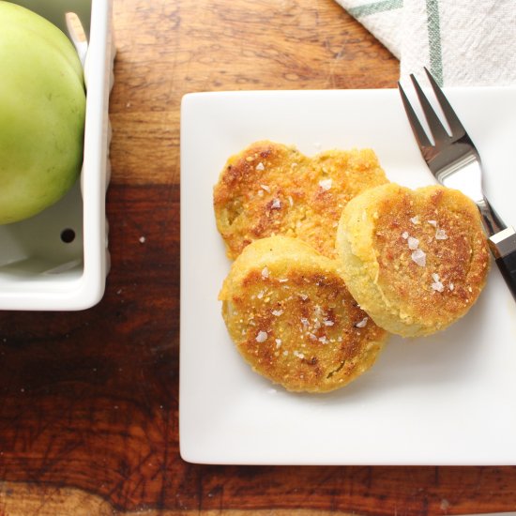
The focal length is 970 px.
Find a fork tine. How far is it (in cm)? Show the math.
Position in the image: (430, 114)
Edge pixels: (411, 73), (442, 141)
Span in the image = √((442 - 411)² + (141 - 73)²) = 75 px
True span ≈ 3.5 cm
Depth = focal length × true span / span in the image = 970 × 3.5 / 75 = 45.3 cm
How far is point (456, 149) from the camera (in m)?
0.457
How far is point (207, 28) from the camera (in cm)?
48.8
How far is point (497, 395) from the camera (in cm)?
45.3
